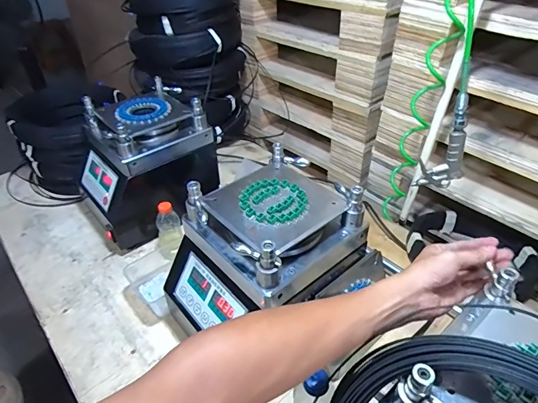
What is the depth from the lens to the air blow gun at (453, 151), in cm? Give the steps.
Edge pixels: (466, 93), (416, 186)
Real size across the view ≈ 18.5 cm
Size in pixels = √((466 - 416)² + (186 - 93)²) = 106 px
Focal length ≈ 380 px
Distance = focal length × real size / size in pixels = 380 × 18.5 / 106 = 66.3 cm
